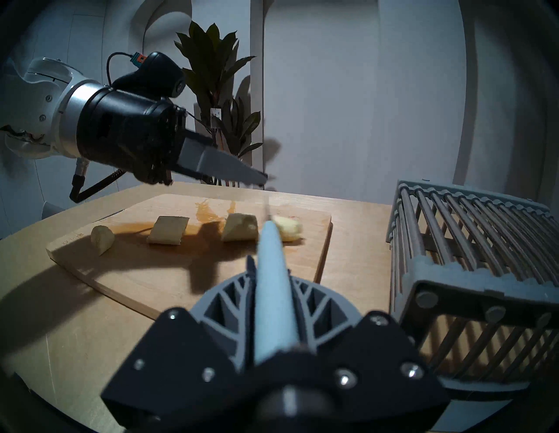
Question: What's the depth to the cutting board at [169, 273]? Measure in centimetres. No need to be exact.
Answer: 20 centimetres.

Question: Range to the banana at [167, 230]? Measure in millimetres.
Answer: It's roughly 237 millimetres from the lens.

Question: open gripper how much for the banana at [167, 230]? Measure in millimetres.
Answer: Around 40 millimetres across.

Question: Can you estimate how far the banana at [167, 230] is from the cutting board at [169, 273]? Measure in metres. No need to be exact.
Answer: Approximately 0.06 metres.

